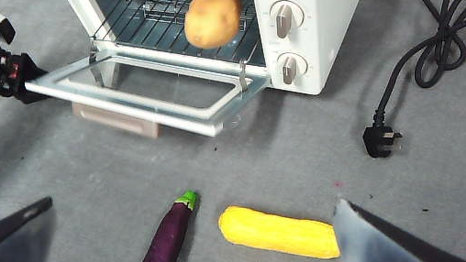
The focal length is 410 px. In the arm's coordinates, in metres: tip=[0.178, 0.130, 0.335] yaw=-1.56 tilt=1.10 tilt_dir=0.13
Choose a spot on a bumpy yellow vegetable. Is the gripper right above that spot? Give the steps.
Bumpy yellow vegetable: pixel (280, 232)
Spot straight below the gripper: below the image
Gap right in the image ≈ 0.030 m
Gap up in the image ≈ 0.128 m
Image right, in the arm's axes = (cos(yaw), sin(yaw)) = (cos(-1.56), sin(-1.56)) = (0.011, -1.000)
Image up, in the arm's axes = (-sin(yaw), cos(yaw)) = (1.000, 0.011)
Move = gap right × image right + gap up × image up = 0.030 × (0.011, -1.000) + 0.128 × (1.000, 0.011) = (0.128, -0.029) m
New position = tip + move = (0.178, 0.130) + (0.128, -0.029) = (0.306, 0.101) m
Length of the move = √(0.128² + (-0.029)²) = 0.131 m
Lined up (within 0.02 m)? 0.131 ≥ 0.02, so no
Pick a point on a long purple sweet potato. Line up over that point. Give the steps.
Long purple sweet potato: pixel (161, 261)
Spot straight below the gripper: below the image
Gap right in the image ≈ -0.095 m
Gap up in the image ≈ 0.109 m
Image right, in the arm's axes = (cos(yaw), sin(yaw)) = (cos(-1.56), sin(-1.56)) = (0.011, -1.000)
Image up, in the arm's axes = (-sin(yaw), cos(yaw)) = (1.000, 0.011)
Move = gap right × image right + gap up × image up = -0.095 × (0.011, -1.000) + 0.109 × (1.000, 0.011) = (0.108, 0.096) m
New position = tip + move = (0.178, 0.130) + (0.108, 0.096) = (0.286, 0.226) m
Length of the move = √(0.108² + 0.096²) = 0.144 m
Lined up to begin with (within 0.02 m)? 0.144 ≥ 0.02, so no
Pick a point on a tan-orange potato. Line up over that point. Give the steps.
Tan-orange potato: pixel (213, 16)
Spot straight below the gripper: below the image
Gap right in the image ≈ -0.015 m
Gap up in the image ≈ 0.351 m
Image right, in the arm's axes = (cos(yaw), sin(yaw)) = (cos(-1.56), sin(-1.56)) = (0.011, -1.000)
Image up, in the arm's axes = (-sin(yaw), cos(yaw)) = (1.000, 0.011)
Move = gap right × image right + gap up × image up = -0.015 × (0.011, -1.000) + 0.351 × (1.000, 0.011) = (0.351, 0.019) m
New position = tip + move = (0.178, 0.130) + (0.351, 0.019) = (0.529, 0.149) m
Length of the move = √(0.351² + 0.019²) = 0.352 m
Lined up to begin with (within 0.02 m)? 0.352 ≥ 0.02, so no
